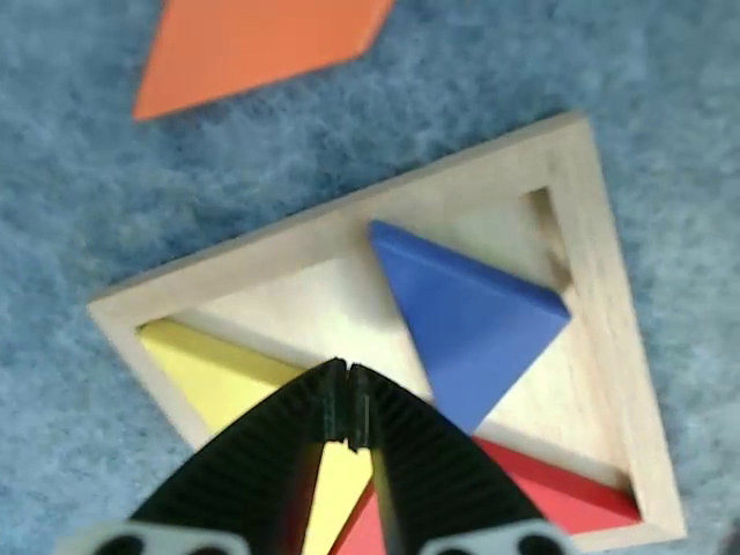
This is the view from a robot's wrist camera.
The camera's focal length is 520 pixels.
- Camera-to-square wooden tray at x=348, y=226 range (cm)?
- 10.8 centimeters
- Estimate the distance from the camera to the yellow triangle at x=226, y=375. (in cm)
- 13.1 centimeters
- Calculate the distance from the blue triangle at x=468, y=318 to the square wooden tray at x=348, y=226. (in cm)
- 3.3 centimeters
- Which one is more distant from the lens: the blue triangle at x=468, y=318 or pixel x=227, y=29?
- the blue triangle at x=468, y=318
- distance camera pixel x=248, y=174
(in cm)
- 11.3 centimeters
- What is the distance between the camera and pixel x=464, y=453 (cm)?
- 9.4 centimeters
